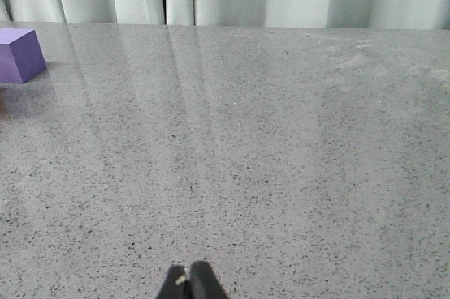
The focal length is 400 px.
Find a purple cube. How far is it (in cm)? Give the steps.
Position in the image: (12, 52)
Edges: (1, 29), (27, 80)
Apparent span = √((27 − 1)² + (80 − 29)²) = 57 px
Actual span ≈ 8.6 cm
Distance from the camera = focal length × actual span / apparent span = 400 × 8.6 / 57 = 60.4 cm
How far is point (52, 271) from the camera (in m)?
0.305
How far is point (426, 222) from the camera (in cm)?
31.0
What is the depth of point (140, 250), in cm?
31.3
